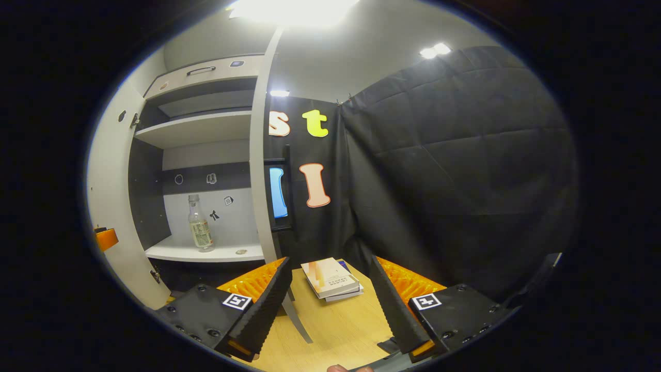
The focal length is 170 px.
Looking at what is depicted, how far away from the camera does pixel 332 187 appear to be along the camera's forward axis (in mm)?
1105

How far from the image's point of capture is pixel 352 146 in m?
1.133

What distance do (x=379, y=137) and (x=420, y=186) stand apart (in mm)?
415

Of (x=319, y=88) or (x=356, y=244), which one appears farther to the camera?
(x=319, y=88)

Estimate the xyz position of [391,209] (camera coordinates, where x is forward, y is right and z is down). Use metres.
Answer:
(0.869, 0.334, 0.123)

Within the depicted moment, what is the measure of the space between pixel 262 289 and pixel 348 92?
1.721m

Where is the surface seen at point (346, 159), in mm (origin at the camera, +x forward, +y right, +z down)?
(1175, 105, -250)

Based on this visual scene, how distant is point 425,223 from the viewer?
689mm

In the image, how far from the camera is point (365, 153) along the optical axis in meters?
1.037

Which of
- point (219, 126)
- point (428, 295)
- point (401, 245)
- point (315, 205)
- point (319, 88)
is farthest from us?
point (319, 88)

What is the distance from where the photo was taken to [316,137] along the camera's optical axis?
1.118m

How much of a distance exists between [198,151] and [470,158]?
1.071 metres

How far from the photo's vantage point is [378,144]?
927 mm

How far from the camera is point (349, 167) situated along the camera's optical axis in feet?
3.780

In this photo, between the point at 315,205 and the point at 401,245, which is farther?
the point at 315,205

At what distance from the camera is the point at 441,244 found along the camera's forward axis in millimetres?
607

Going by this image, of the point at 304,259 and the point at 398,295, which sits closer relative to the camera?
the point at 398,295

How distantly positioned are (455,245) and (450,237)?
49 mm

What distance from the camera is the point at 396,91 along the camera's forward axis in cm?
75.9

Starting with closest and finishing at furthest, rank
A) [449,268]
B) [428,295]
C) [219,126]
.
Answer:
[428,295]
[219,126]
[449,268]

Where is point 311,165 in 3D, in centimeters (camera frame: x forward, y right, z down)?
(104.6, -13.1, -18.4)

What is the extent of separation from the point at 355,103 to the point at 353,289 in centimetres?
133.2

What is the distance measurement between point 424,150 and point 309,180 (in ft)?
2.264
